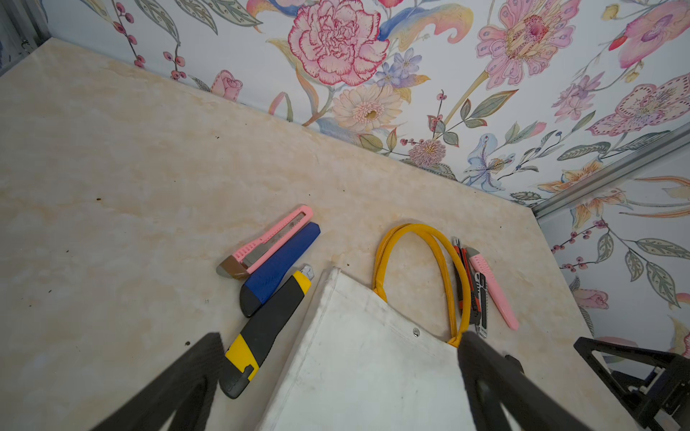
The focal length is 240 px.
The straight-line distance between the gripper tips and the yellow handle located at column 425, row 231 is 40.0 cm.
